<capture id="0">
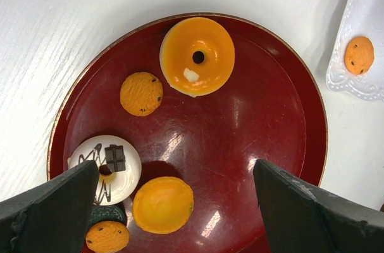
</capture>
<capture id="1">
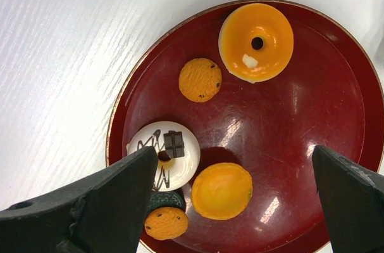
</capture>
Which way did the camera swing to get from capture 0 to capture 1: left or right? Left
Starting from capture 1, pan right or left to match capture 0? Right
